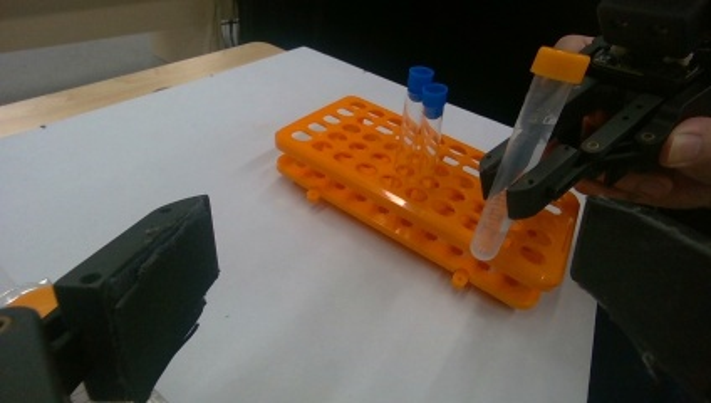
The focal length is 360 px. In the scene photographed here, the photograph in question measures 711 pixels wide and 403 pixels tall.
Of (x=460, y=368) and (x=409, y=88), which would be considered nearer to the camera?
(x=460, y=368)

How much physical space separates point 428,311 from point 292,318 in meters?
0.09

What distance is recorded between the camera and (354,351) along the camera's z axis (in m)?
0.22

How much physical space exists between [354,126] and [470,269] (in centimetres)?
16.5

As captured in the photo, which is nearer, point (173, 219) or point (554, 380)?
point (173, 219)

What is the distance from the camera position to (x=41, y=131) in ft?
1.11

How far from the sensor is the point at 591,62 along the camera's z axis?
0.20 meters

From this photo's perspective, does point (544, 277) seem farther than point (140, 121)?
No

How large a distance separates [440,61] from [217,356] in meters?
1.10

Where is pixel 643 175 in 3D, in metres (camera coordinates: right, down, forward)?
(0.175, -0.015, 0.217)

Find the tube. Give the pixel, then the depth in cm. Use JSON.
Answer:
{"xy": [522, 151], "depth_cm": 17.5}

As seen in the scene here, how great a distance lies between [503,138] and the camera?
0.46 meters

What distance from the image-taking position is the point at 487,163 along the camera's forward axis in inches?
7.79

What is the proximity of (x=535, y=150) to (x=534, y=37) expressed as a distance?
3.104 ft

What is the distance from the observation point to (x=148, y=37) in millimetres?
2032

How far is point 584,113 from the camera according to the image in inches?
8.19

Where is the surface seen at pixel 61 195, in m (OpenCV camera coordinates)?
(-0.229, -0.004, 0.282)

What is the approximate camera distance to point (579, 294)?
0.934 ft
